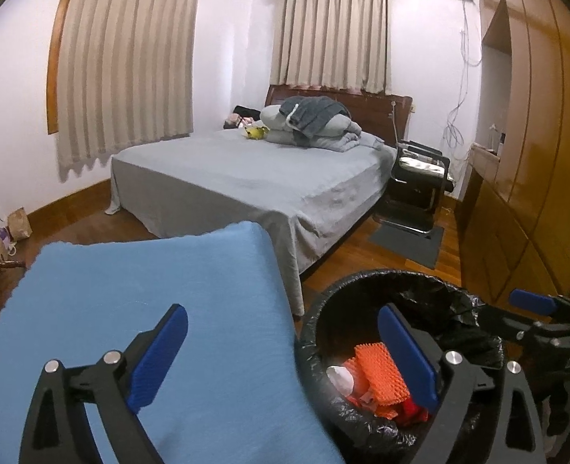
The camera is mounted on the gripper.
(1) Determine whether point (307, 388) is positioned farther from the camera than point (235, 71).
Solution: no
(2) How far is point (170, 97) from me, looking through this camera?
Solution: 7.3 ft
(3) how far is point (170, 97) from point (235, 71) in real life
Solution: 3.9 ft
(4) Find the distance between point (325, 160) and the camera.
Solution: 4.7 ft
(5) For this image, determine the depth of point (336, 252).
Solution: 4.7 ft
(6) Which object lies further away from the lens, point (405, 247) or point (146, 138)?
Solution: point (146, 138)
